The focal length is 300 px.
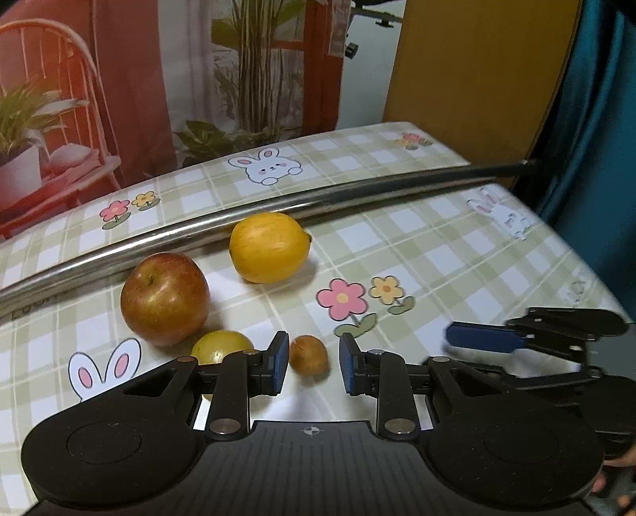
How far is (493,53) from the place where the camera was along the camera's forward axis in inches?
13.43

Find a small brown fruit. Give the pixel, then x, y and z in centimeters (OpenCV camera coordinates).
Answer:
[308, 354], at (-0.3, 5.5, 18.5)

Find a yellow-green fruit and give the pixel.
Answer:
(221, 347)

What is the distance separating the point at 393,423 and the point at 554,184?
2.219ft

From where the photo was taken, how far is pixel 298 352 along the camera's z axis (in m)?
0.19

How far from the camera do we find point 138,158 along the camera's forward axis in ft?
1.55

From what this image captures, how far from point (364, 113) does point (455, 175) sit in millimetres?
691

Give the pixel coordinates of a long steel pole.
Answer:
(278, 206)

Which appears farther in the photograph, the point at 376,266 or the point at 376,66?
the point at 376,66

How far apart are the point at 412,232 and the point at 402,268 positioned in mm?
54

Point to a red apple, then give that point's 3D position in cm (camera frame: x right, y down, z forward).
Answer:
[165, 298], at (-9.2, 1.9, 16.9)

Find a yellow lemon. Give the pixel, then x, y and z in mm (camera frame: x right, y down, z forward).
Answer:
(270, 246), at (-30, -16, 212)

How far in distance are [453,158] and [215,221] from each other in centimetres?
39.0

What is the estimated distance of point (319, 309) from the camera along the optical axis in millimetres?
234

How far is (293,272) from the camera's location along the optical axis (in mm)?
235

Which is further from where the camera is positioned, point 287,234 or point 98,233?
point 98,233

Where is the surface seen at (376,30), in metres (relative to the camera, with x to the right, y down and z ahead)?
(0.185, -0.695, 0.648)

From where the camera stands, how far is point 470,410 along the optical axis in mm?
61

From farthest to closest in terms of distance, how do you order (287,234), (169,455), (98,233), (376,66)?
(376,66), (98,233), (287,234), (169,455)

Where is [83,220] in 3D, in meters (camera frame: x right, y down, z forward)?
(-0.283, -0.059, 0.282)

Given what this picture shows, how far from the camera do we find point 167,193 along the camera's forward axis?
31.7 centimetres

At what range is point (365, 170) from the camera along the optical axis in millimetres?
368
